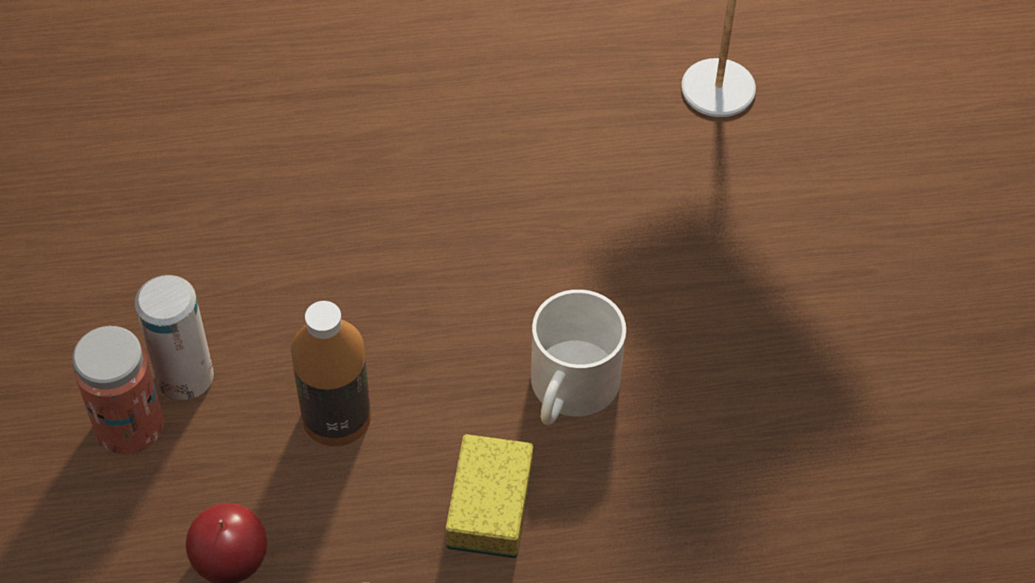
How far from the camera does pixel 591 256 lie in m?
1.800

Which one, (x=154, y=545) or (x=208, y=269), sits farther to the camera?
(x=208, y=269)

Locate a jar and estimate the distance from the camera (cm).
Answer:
[117,390], 157.9 cm

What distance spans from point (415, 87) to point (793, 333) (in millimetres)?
479

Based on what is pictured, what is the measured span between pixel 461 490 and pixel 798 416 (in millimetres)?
327

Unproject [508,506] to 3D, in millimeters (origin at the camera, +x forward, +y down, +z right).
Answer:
(1600, 187, -8)

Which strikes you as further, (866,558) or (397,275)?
(397,275)

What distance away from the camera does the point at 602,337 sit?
1.717m

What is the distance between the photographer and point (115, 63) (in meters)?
1.934

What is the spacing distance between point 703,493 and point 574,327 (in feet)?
0.650

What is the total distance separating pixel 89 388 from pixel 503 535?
0.378m

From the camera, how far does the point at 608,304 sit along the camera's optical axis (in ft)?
5.477

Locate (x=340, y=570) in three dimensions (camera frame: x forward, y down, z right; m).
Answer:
(1.605, 0.243, -0.155)

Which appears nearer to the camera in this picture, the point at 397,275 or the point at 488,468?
the point at 488,468

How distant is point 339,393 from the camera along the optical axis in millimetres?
1602

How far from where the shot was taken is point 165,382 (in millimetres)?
1675

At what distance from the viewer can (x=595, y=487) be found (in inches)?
65.14

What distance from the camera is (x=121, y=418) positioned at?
161.0cm

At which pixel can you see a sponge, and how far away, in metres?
(489, 496), 1.605 metres
